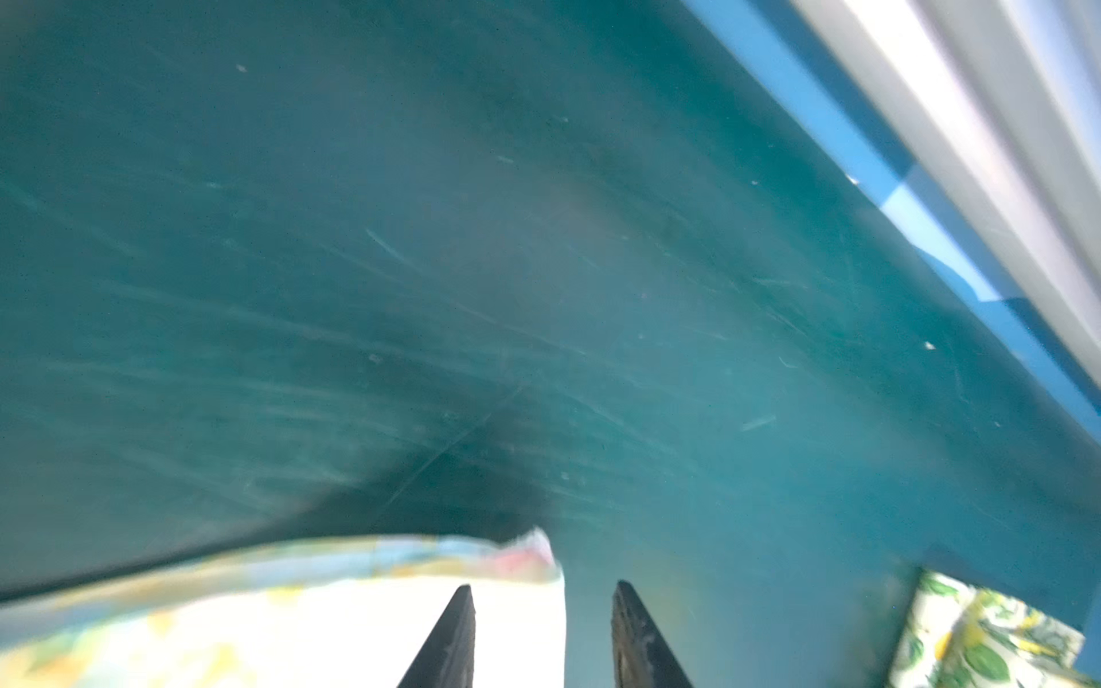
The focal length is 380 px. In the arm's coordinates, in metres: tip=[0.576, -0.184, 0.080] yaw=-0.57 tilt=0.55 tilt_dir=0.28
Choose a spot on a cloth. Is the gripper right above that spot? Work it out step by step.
Cloth: pixel (315, 612)
Going straight down, the gripper lands at: (485, 503)
Gap right in the image ≈ -0.057 m
Gap up in the image ≈ -0.024 m
Image right, in the arm's axes = (cos(yaw), sin(yaw)) = (cos(-0.57), sin(-0.57)) = (0.842, -0.540)
Image up, in the arm's axes = (-sin(yaw), cos(yaw)) = (0.540, 0.842)
Move = gap right * image right + gap up * image up = -0.057 * (0.842, -0.540) + (-0.024) * (0.540, 0.842) = (-0.061, 0.011) m
Goal = tip + move = (0.576, -0.184) + (-0.061, 0.011) = (0.515, -0.173) m
Distance to move = sqrt((-0.061)^2 + 0.011^2) = 0.062 m
Lined up (within 0.02 m)? 0.062 >= 0.02, so no
